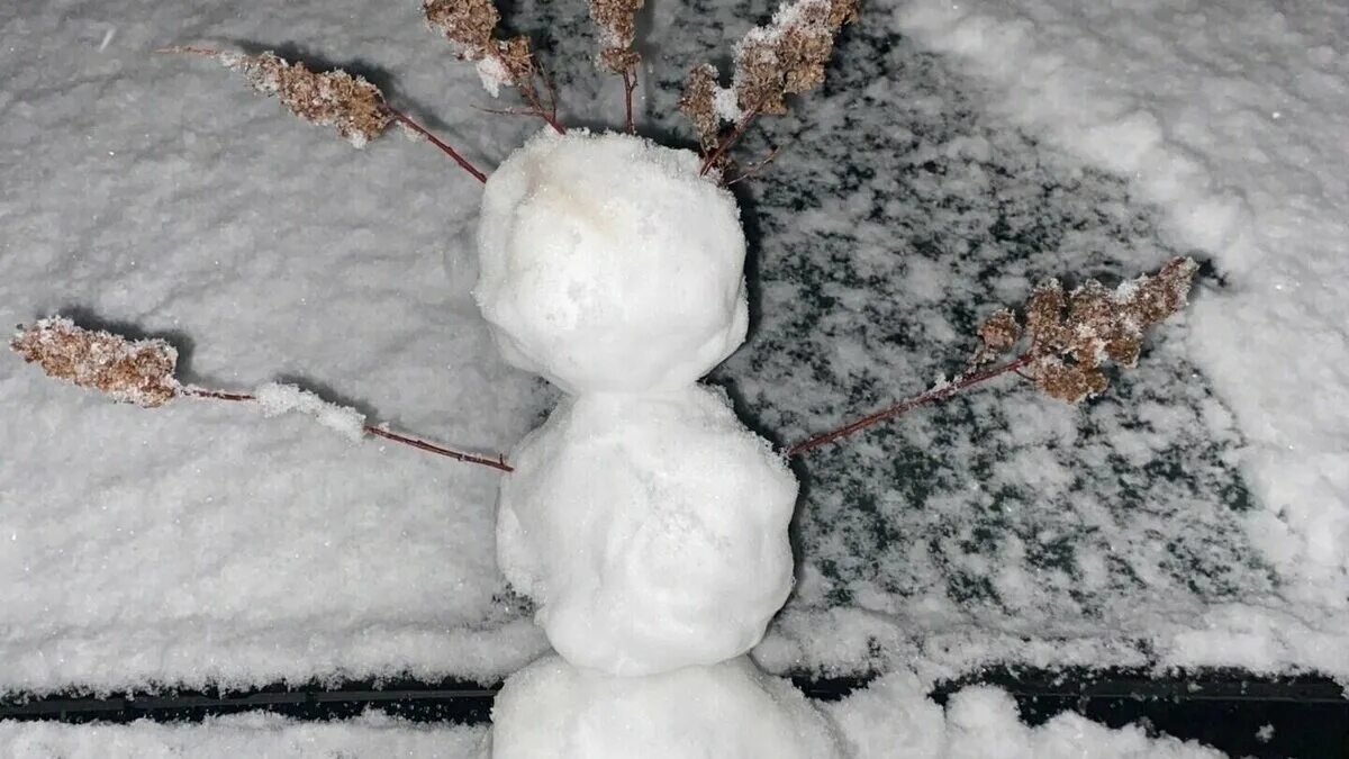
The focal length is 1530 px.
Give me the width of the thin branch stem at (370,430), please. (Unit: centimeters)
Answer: It measures about 0.4 centimeters.
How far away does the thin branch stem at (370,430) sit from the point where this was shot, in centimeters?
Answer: Roughly 73.9 centimeters from the viewpoint.
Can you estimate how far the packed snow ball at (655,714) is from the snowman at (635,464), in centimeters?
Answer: 11.5 centimeters or so.
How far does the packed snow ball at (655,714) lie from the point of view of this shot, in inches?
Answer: I'd estimate 27.6 inches.
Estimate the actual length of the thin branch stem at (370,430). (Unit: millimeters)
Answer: 173 millimeters, roughly.
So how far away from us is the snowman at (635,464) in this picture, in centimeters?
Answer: Approximately 69.5 centimeters.
